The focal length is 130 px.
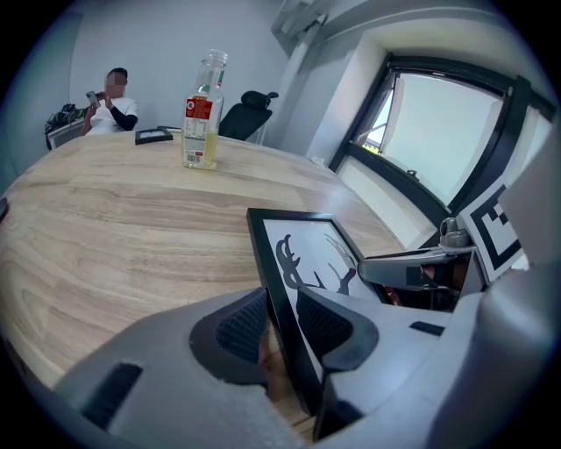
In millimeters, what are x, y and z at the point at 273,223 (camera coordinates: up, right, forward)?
(0, -9, 157)

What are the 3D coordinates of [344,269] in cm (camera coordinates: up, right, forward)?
(-5.5, 7.7, 14.2)

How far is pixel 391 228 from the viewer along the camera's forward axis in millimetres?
651

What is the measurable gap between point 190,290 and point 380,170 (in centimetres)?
98.3

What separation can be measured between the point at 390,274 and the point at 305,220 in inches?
4.64

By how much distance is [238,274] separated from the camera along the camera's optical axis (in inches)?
4.42

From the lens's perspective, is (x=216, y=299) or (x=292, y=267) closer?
(x=216, y=299)

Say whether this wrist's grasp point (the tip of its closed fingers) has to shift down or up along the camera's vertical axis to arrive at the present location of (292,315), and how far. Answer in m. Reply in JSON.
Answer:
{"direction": "down", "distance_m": 0.025}

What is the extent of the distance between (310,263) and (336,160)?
1132mm

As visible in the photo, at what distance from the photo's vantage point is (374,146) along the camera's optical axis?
928 millimetres

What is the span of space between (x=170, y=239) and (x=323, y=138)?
1094 mm

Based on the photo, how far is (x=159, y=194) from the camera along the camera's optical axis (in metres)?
0.141

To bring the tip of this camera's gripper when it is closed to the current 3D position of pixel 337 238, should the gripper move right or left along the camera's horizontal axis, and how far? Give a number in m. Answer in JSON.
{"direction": "right", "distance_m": 0.072}

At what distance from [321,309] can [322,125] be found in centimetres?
108.0

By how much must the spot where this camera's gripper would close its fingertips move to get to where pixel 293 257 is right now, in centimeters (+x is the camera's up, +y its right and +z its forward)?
(1.8, 0.5, 2.1)

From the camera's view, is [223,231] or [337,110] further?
[337,110]

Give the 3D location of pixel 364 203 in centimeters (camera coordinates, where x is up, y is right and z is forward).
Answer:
(6.8, 29.5, 41.5)

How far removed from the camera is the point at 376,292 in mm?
136

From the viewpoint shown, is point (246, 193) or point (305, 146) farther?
point (305, 146)

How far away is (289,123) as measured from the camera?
4.339ft

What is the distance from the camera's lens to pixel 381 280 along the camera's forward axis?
116 millimetres

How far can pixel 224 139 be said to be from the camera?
416mm

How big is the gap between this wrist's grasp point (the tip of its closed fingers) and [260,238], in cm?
5.5

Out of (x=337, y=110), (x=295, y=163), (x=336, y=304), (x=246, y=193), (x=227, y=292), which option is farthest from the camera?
(x=337, y=110)

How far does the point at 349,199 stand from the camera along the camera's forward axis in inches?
14.88

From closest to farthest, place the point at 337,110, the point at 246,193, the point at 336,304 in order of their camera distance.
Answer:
the point at 336,304
the point at 246,193
the point at 337,110

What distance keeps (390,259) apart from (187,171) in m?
0.323
